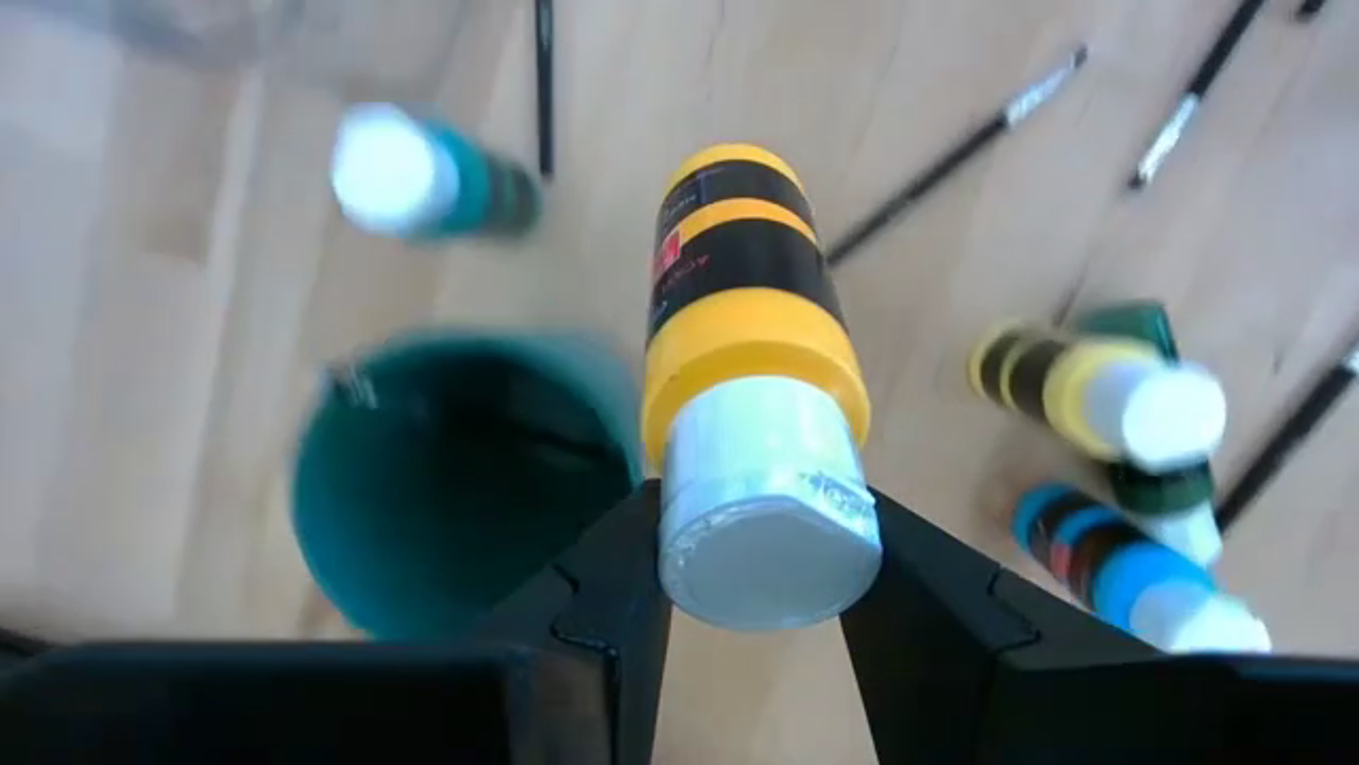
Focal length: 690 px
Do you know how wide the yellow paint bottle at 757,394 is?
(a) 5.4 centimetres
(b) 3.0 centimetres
(b)
